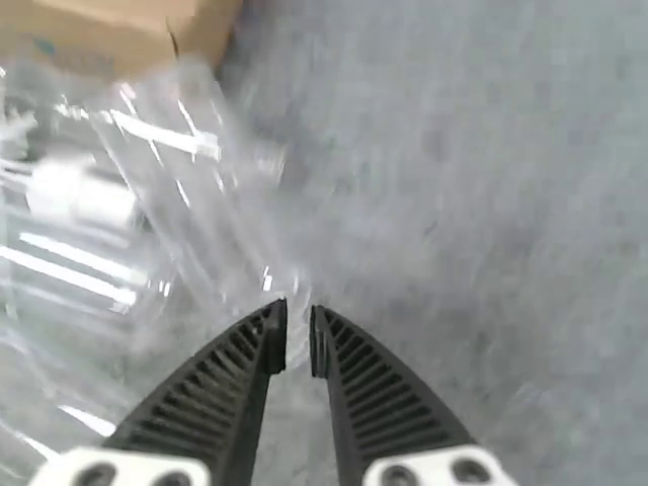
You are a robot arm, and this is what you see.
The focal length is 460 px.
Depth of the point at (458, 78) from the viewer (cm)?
Looks like 26.0 cm.
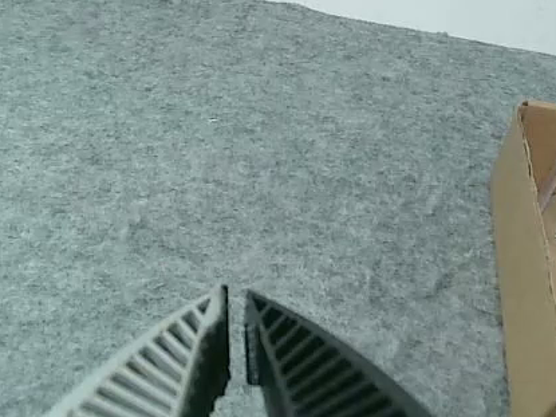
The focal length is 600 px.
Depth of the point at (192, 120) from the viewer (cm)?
Looks like 36.2 cm.
